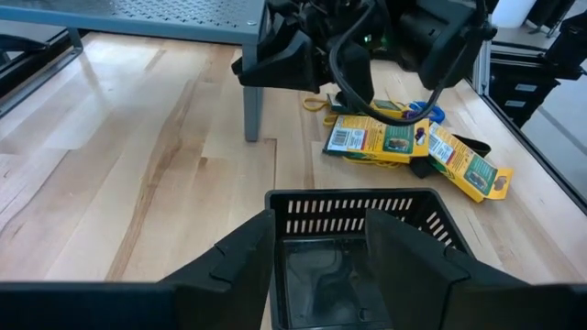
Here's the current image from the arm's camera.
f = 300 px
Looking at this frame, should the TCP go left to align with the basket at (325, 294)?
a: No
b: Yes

a

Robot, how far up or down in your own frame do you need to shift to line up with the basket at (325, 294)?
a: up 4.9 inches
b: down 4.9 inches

b

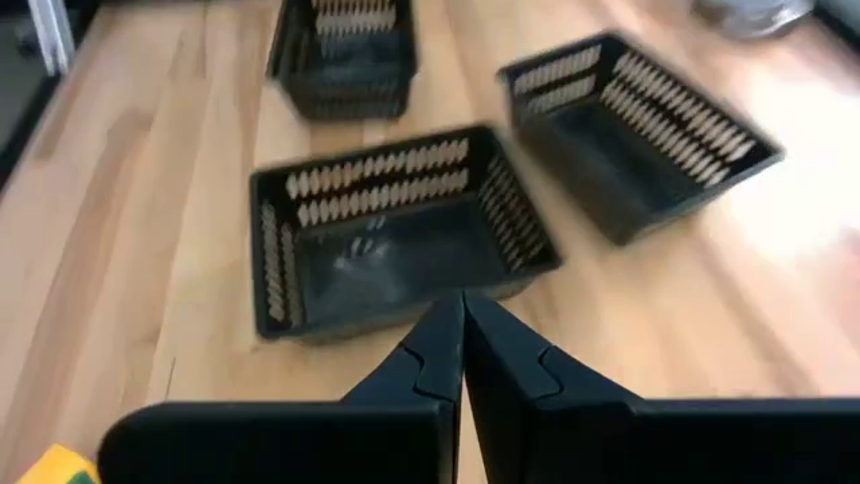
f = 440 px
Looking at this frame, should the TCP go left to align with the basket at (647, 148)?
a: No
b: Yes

a

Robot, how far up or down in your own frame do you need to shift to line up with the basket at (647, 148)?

Up 0.2 inches.

